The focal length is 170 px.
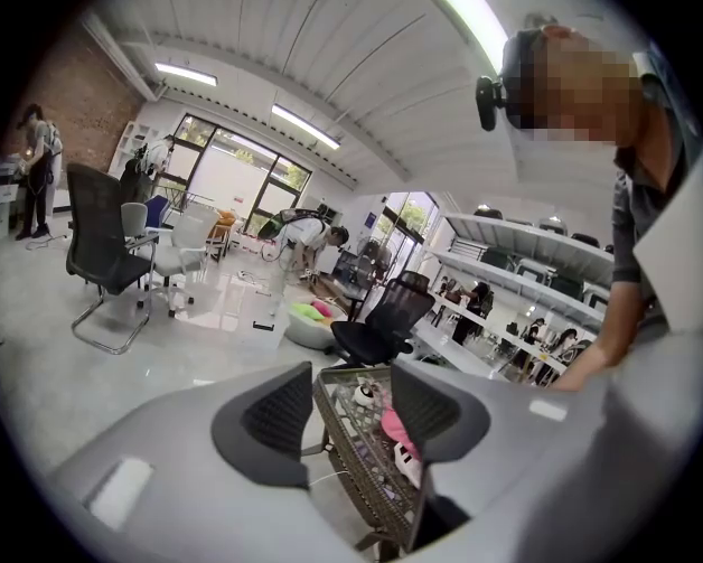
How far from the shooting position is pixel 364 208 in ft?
14.91

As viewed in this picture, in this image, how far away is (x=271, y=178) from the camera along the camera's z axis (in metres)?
3.37

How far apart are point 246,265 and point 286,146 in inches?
108.25

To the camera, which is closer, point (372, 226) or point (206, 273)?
point (206, 273)

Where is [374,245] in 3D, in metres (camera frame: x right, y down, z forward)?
(0.686, -1.074, 4.922)

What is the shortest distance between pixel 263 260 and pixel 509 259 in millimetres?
4033

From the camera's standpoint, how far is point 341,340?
122.3cm

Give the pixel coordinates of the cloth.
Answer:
[394,428]

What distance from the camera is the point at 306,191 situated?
3.65 m

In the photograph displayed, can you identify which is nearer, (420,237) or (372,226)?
(372,226)

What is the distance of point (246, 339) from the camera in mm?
1187

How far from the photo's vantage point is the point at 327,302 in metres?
2.75

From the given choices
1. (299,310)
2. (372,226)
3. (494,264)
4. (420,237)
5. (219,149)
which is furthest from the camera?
(420,237)

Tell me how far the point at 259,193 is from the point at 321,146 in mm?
1762

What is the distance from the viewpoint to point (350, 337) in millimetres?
1279

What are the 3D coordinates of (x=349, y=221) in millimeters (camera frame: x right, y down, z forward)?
(-47, -1656, 4433)

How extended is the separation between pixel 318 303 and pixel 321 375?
1576 millimetres

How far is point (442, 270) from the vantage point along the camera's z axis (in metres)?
2.04

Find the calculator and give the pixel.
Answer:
[409,463]
